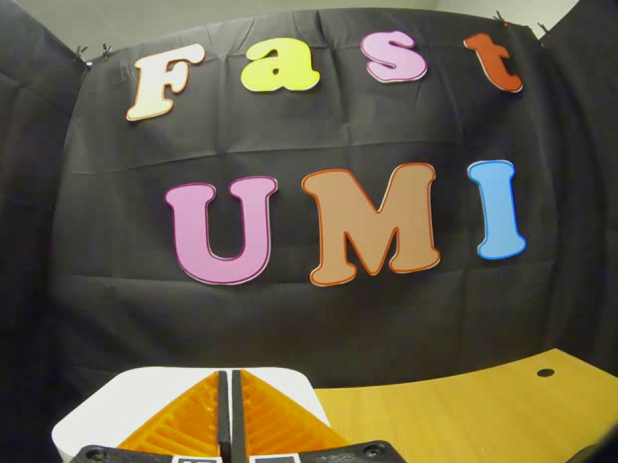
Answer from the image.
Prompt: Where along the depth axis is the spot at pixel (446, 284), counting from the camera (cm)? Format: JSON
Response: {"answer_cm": 71.2}

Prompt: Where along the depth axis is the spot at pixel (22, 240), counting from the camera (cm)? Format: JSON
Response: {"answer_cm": 56.2}

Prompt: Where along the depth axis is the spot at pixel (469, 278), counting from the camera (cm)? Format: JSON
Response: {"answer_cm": 71.0}

